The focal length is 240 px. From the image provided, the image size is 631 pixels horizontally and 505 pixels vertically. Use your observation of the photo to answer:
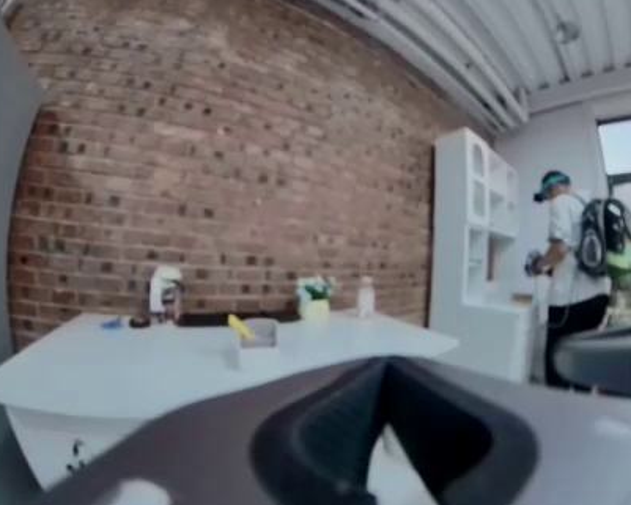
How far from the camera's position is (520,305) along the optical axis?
1.026 m

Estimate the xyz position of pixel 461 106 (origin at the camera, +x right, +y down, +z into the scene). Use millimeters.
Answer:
(1300, -1400, 1695)

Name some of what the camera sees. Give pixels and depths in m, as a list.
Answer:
- box [258, 329]: 0.617 m

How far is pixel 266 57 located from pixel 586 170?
2.663 m

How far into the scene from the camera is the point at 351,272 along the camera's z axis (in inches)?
47.47

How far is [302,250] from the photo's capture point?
1.093 meters

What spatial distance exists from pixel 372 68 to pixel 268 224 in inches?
46.35

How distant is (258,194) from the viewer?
100.2 centimetres

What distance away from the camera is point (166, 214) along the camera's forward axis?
33.68 inches

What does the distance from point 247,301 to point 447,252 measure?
3.729 ft

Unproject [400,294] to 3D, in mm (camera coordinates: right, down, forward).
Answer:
(503, 265, 1359)

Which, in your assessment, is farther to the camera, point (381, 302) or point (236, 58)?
point (381, 302)

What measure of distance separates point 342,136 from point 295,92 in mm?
324

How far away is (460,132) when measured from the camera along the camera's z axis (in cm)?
122.5

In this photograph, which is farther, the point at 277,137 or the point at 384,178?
the point at 384,178

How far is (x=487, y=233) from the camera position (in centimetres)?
130.3

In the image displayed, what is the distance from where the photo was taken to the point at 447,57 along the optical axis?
3.882 feet
